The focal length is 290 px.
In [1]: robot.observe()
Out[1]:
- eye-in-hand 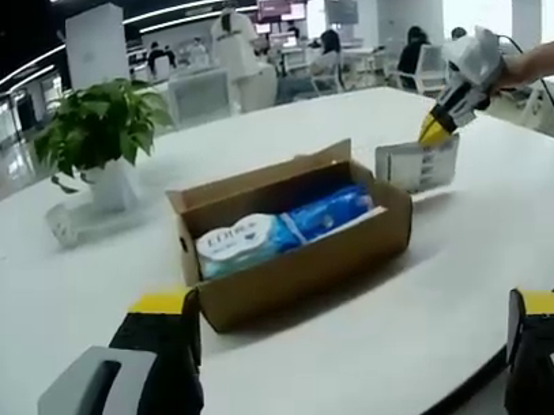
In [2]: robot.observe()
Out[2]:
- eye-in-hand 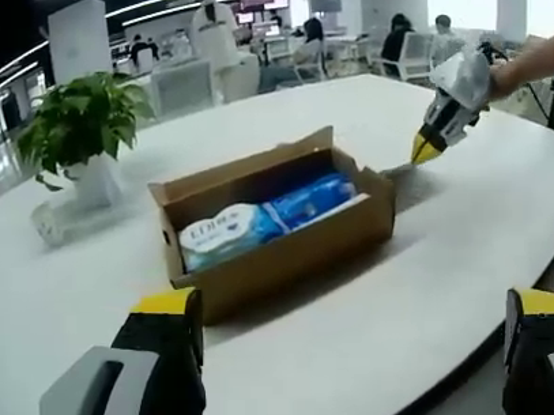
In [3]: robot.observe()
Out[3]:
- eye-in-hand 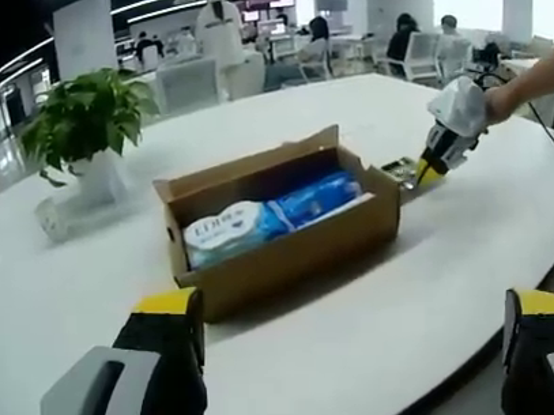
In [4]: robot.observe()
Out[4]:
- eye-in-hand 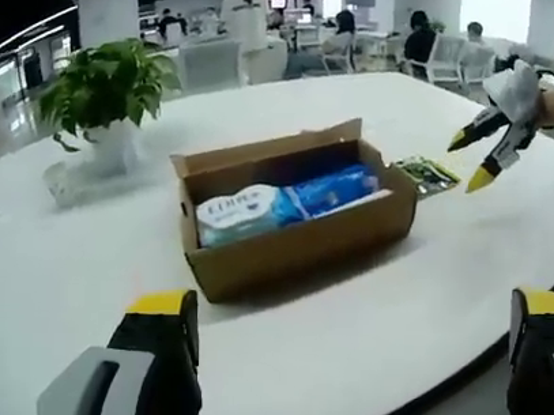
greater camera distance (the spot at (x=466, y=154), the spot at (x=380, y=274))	spot at (x=466, y=154)
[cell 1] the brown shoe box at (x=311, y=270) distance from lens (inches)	13
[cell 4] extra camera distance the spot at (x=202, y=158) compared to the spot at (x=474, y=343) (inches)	12
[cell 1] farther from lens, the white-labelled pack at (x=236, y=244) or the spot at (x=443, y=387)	white-labelled pack at (x=236, y=244)
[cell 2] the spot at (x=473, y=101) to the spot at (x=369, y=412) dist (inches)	15
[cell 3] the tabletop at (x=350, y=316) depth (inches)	12
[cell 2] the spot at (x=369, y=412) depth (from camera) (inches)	8
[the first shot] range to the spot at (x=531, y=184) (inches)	16
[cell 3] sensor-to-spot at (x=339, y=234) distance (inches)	13
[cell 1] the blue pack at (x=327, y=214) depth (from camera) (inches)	16
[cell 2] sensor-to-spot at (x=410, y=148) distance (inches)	23
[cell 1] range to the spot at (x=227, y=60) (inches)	102
